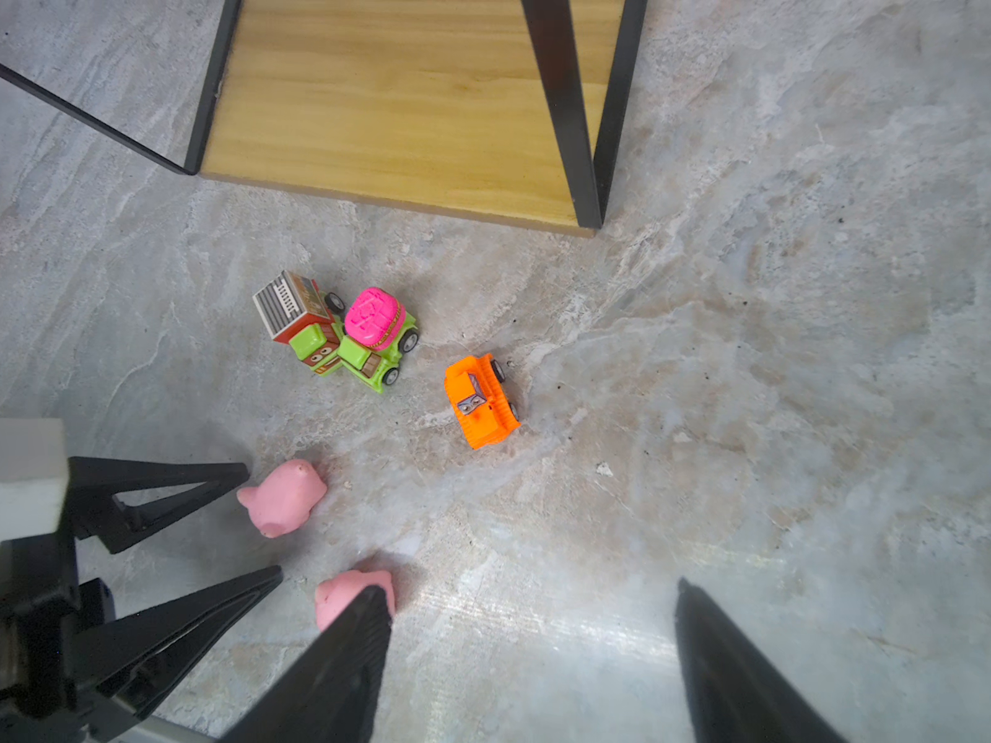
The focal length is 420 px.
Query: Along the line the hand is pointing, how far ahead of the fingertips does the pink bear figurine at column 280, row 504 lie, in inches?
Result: 4.6 in
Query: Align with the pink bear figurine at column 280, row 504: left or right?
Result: left
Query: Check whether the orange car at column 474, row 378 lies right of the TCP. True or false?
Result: false
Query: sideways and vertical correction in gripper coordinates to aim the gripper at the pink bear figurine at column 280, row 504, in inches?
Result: left by 5.4 in, down by 3.1 in
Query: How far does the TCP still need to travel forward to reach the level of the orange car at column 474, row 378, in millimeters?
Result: 126 mm
